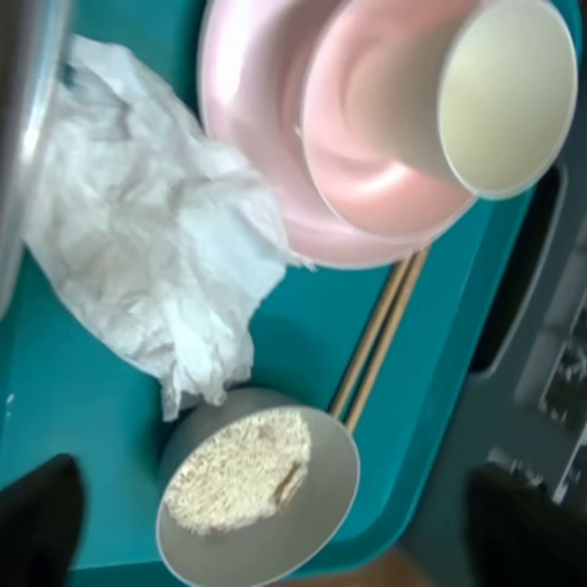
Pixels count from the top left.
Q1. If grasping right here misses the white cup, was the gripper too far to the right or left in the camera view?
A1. left

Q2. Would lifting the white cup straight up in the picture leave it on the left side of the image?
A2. no

